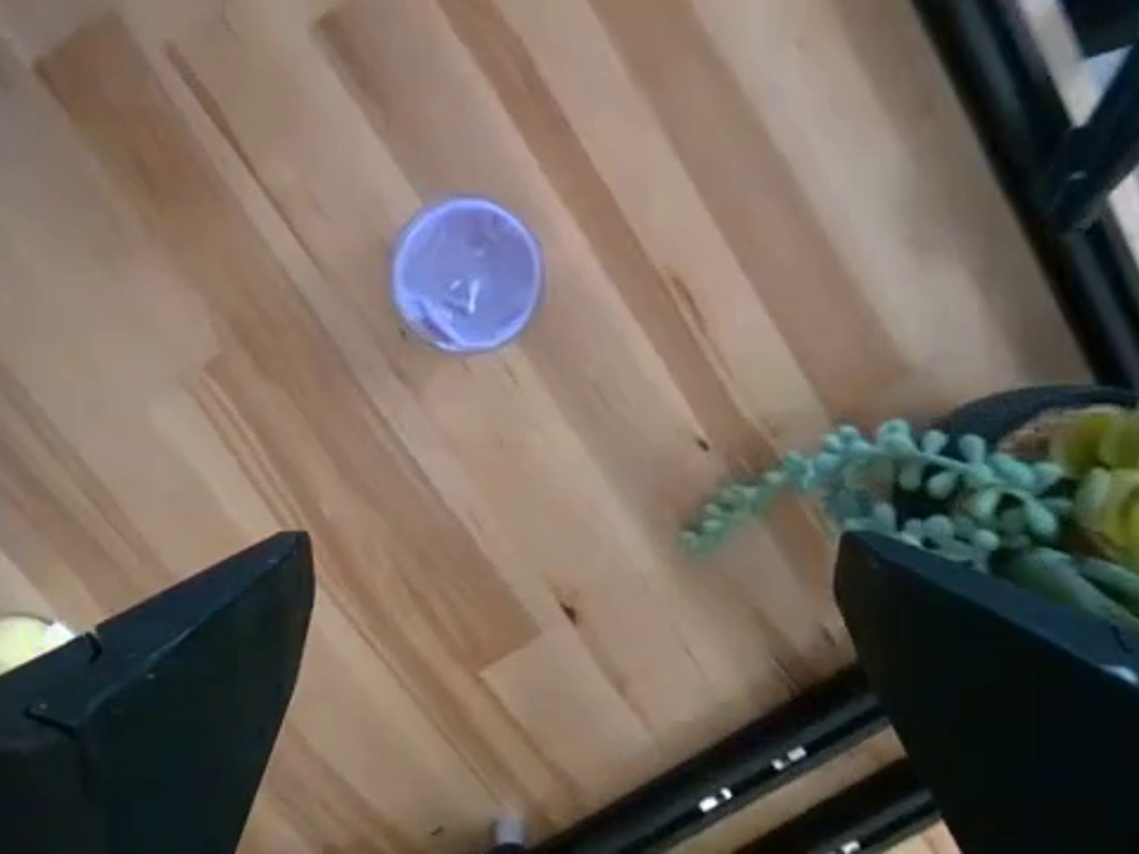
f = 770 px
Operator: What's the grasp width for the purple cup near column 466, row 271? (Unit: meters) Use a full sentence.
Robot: To fit around the purple cup near column 466, row 271, the fingers should spread 0.051 m.
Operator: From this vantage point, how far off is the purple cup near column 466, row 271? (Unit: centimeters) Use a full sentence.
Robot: The estimated depth of the purple cup near column 466, row 271 from the camera is 25.8 cm.
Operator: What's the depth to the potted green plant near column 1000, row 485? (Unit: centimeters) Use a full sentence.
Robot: The depth of the potted green plant near column 1000, row 485 is 24.0 cm.
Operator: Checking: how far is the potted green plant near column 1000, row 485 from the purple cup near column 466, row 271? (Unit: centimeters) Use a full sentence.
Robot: The estimated distance from the purple cup near column 466, row 271 to the potted green plant near column 1000, row 485 is 18.4 cm.
